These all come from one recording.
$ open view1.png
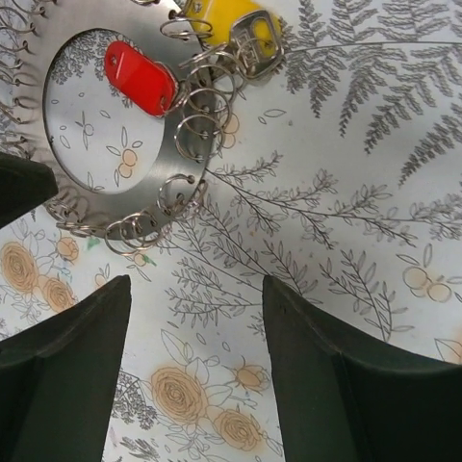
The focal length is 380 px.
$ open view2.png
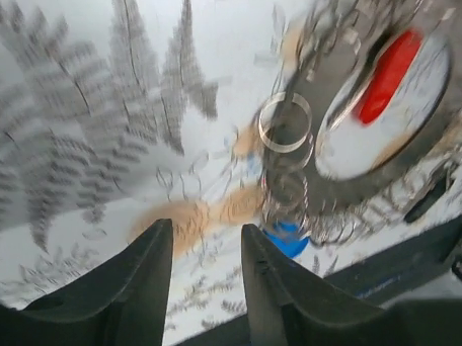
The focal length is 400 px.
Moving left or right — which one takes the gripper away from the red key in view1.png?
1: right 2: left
1
